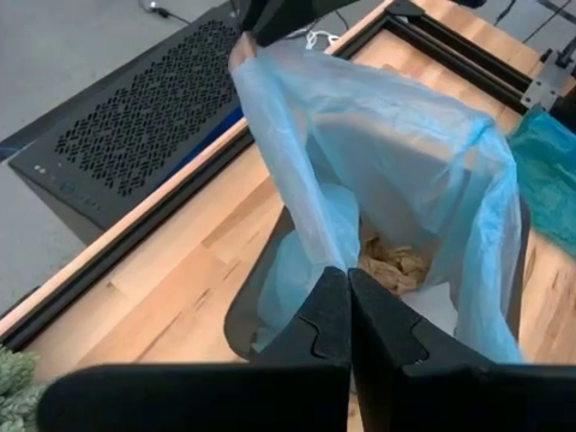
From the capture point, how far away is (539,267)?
1.752ft

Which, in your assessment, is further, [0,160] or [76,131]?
[0,160]

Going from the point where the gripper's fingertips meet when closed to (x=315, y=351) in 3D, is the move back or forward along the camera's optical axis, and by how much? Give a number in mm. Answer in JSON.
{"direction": "back", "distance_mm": 47}

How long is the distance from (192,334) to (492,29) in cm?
79.2

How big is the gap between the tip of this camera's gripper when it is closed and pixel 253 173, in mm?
461

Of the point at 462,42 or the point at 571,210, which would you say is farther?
the point at 462,42

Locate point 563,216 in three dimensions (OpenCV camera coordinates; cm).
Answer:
(42.4, 0.1, 56.4)

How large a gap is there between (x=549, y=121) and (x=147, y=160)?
0.716m

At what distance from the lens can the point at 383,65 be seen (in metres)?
0.675

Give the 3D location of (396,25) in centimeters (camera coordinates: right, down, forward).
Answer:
(20.2, -35.2, 70.6)

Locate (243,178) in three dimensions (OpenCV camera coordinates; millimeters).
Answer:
(-62, -53, 552)

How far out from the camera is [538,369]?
0.110 feet

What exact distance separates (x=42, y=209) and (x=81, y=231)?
66.5 centimetres

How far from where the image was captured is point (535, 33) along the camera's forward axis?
1985 millimetres

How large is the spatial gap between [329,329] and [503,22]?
2469 mm

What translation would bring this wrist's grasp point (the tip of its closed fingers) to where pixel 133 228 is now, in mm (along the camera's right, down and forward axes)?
(-207, -4, 385)

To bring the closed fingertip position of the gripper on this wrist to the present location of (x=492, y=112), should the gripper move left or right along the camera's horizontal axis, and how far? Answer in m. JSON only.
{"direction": "right", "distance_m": 0.341}

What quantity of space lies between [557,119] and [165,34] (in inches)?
62.83

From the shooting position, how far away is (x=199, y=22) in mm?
960

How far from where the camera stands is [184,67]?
88.8cm

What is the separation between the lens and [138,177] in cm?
75.4

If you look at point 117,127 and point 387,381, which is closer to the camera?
point 387,381

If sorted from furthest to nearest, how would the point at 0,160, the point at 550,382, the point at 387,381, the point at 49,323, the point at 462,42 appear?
the point at 0,160
the point at 462,42
the point at 49,323
the point at 387,381
the point at 550,382

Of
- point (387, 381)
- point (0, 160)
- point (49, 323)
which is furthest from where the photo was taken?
point (0, 160)

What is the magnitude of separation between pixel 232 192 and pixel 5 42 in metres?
1.612

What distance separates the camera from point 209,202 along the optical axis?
53.0 cm

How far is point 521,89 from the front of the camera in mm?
670
